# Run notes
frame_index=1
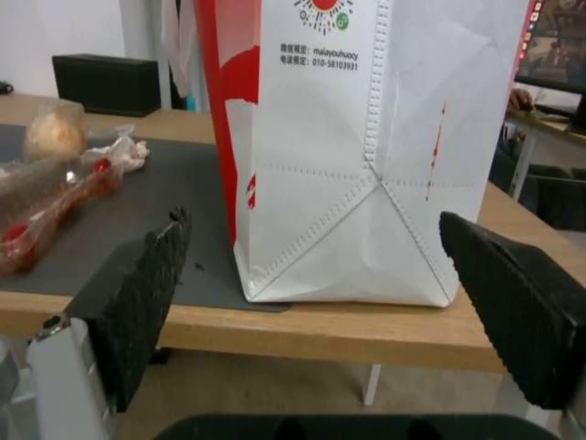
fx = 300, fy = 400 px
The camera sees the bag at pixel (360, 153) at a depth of 0.23 m.
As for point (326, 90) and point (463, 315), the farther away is point (463, 315).
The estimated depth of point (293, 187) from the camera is 0.24 m.
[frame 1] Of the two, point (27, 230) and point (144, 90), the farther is point (144, 90).
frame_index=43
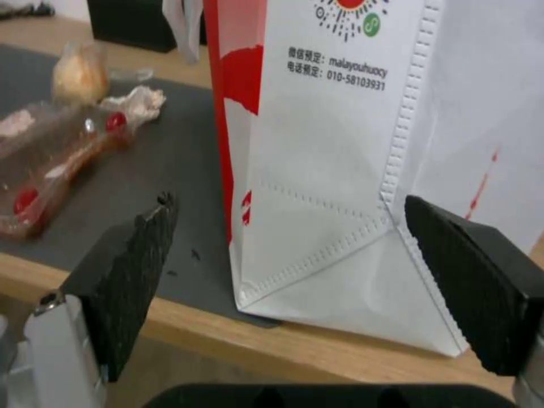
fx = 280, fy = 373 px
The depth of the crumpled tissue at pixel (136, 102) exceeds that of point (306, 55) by 0.27 m.
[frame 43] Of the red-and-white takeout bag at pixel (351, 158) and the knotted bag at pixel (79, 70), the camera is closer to the red-and-white takeout bag.
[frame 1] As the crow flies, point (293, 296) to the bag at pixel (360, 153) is 0.11 m.
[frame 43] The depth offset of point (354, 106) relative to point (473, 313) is 0.08 m.
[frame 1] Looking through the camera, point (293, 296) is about 0.27 m away.
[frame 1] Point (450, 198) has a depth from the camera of 0.25 m.
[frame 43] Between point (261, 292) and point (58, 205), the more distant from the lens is point (58, 205).
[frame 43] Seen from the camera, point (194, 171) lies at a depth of 0.37 m.
